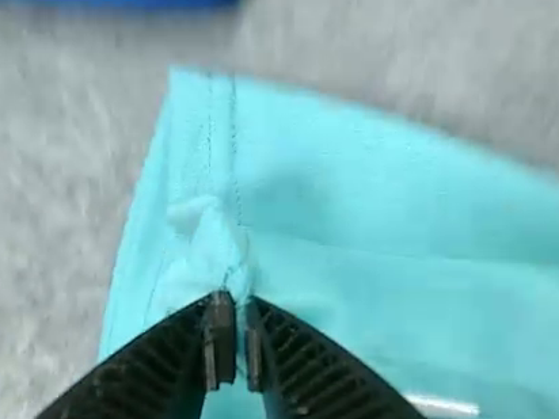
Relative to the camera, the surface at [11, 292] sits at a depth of nineteen centimetres.
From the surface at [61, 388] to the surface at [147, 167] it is seven centimetres.
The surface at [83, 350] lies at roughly nineteen centimetres from the camera.
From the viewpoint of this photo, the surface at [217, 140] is eighteen centimetres away.
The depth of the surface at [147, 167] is nineteen centimetres.
